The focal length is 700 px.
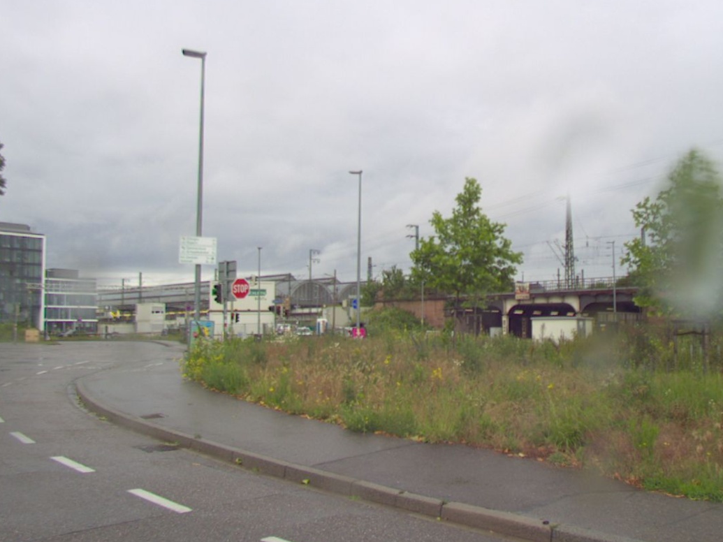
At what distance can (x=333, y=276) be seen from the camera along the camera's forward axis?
7647cm

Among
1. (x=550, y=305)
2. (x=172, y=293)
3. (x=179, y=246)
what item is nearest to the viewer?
(x=179, y=246)

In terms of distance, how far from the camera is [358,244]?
1338 inches

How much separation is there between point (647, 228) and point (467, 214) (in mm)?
9350

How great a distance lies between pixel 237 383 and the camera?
1264 cm

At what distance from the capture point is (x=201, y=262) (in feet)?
65.1

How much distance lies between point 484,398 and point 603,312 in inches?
2244

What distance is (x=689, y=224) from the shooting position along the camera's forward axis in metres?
15.4

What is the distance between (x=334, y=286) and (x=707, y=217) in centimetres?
6141

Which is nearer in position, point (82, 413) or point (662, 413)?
point (662, 413)

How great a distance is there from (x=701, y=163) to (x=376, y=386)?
9.79m

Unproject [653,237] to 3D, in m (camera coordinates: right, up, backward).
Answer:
(7.10, 0.79, -16.36)

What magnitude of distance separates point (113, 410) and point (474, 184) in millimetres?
16334

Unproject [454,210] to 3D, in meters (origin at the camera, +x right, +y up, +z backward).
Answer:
(3.36, 2.09, -24.78)

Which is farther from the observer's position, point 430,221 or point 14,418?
point 430,221

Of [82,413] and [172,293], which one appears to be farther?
[172,293]

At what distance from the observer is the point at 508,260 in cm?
2367

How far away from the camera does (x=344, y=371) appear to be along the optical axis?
13.7 meters

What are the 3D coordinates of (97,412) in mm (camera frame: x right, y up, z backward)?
(-4179, -2203, -11478)

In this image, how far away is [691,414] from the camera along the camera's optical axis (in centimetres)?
869

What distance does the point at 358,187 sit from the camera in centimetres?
3416

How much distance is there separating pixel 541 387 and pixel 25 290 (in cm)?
6711

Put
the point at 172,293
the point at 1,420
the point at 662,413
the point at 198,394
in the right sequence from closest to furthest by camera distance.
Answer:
the point at 662,413, the point at 1,420, the point at 198,394, the point at 172,293
